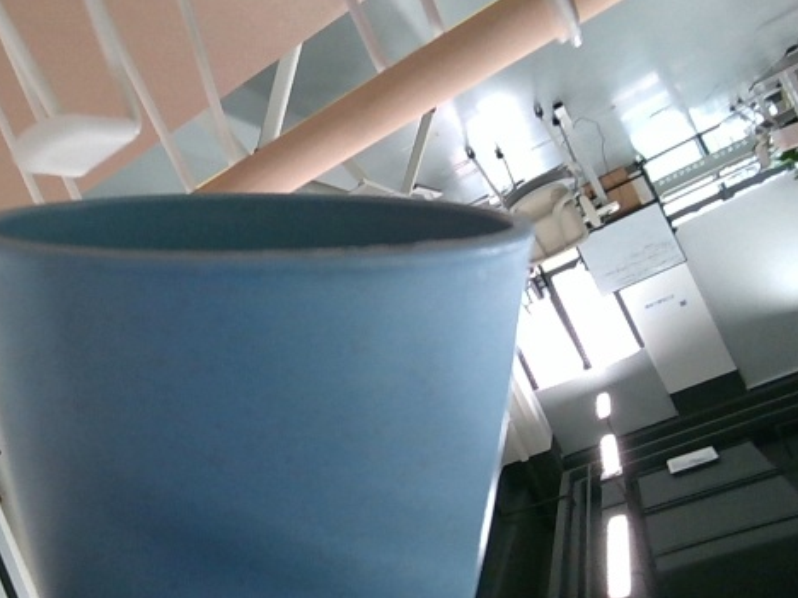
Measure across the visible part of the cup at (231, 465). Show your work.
True size: about 6.1 cm
Edges: (12, 465), (497, 465)
Size in the image = 497 - 12 = 485 px
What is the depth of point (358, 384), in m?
0.067
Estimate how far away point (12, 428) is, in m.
0.079
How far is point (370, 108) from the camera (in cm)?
16.1
